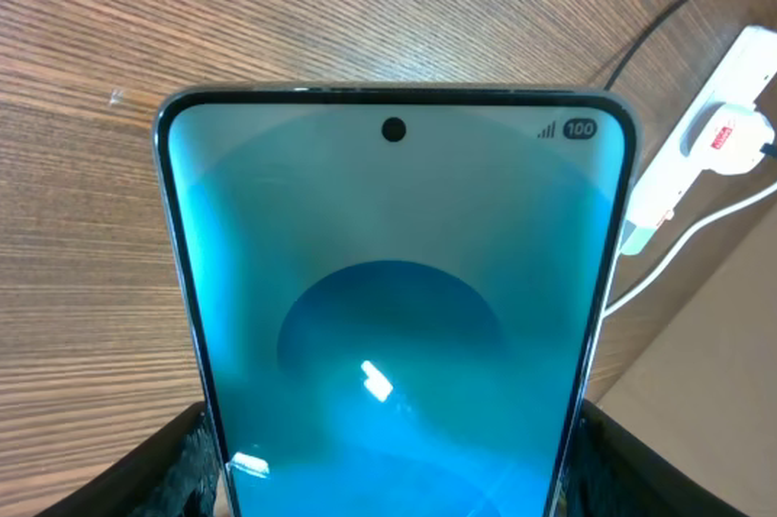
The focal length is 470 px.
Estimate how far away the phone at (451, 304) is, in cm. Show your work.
True span ≈ 7.2 cm
Opposite edges: (186, 304), (603, 304)
Span in the image = 603 - 186 = 417 px
Distance from the camera = focal length * true span / span in the image = 470 * 7.2 / 417 = 8.1 cm
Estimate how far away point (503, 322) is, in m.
0.082
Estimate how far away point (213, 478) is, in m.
0.090
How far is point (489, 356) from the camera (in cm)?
8.5
